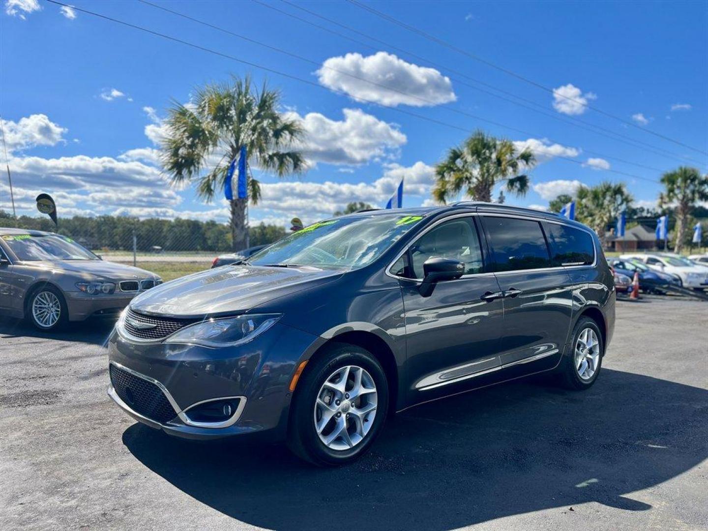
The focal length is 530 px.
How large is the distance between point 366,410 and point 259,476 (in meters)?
0.77

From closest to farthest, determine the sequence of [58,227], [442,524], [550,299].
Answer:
[442,524] → [550,299] → [58,227]

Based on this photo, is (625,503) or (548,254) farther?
(548,254)

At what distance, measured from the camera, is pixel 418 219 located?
4.22 metres

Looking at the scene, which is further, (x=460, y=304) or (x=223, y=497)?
(x=460, y=304)

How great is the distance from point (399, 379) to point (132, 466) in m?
1.79

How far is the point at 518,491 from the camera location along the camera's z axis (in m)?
3.15

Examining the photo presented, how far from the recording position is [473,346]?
4113mm

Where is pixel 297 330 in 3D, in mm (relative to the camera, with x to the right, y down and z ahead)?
(-336, 383, 3168)

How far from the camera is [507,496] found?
307 centimetres

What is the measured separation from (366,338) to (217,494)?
1.29 metres

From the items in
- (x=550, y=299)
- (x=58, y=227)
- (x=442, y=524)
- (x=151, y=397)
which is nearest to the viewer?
(x=442, y=524)

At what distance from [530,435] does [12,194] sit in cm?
1233

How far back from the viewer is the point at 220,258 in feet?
33.2

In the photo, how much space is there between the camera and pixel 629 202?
37.4 metres

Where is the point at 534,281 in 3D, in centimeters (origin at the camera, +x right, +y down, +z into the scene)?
(159, 14, 471)

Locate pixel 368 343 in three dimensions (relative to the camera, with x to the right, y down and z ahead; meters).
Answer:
(0.10, 0.53, 3.59)

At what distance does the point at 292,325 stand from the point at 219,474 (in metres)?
1.04

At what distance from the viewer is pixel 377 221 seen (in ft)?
14.6

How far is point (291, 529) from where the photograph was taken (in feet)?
8.75

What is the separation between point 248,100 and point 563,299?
48.8 feet

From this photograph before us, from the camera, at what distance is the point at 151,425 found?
324 cm

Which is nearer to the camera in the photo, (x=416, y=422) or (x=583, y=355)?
(x=416, y=422)
